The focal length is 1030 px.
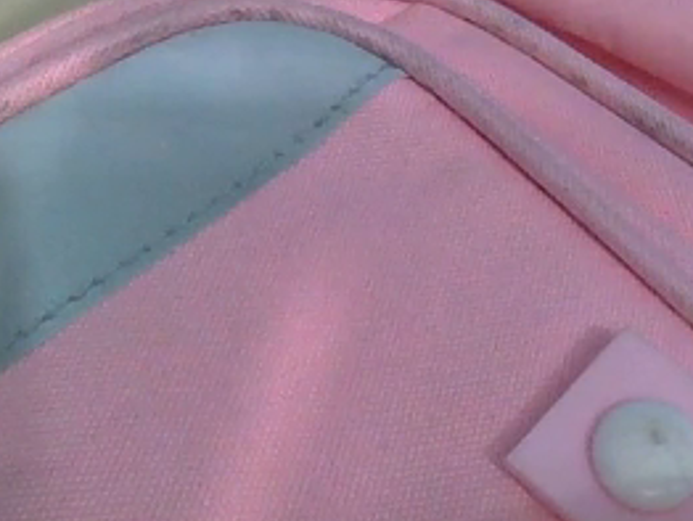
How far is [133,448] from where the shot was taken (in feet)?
0.437

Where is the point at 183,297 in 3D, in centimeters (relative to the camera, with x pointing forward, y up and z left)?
(14.7, -0.5, 2.2)

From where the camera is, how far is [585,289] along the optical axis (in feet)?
0.463

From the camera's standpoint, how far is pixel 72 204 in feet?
0.522

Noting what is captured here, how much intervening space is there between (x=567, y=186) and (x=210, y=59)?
64 mm

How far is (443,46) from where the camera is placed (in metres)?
0.180

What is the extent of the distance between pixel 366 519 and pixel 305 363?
2.3 cm

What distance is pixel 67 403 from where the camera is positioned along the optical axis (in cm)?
13.8

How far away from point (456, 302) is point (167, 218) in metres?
0.045

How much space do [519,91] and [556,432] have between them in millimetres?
67

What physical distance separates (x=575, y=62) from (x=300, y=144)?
0.165ft

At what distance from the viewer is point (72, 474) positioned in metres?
0.132

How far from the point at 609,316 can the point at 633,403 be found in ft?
0.049

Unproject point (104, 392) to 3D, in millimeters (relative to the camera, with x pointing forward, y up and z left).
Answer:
(139, -17, 31)

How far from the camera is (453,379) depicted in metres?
0.134

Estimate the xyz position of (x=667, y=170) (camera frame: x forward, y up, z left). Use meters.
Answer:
(0.156, 0.014, -0.050)

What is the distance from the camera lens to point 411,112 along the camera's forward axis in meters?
0.166

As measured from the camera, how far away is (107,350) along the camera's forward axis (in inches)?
5.62
